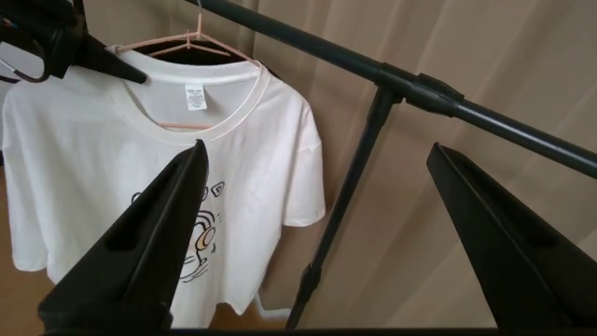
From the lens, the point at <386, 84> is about 31.3 cm away.
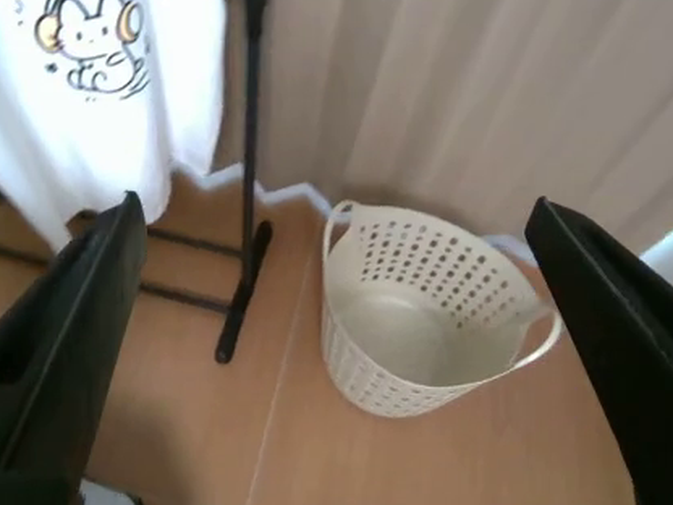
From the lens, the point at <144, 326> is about 114.6 cm away.
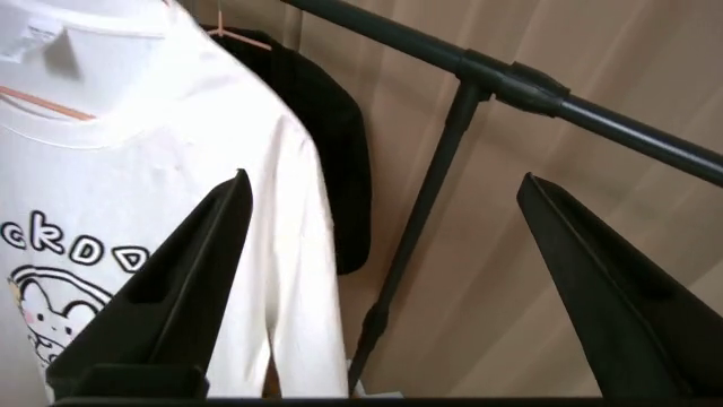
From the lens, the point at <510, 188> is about 62.5 cm away.
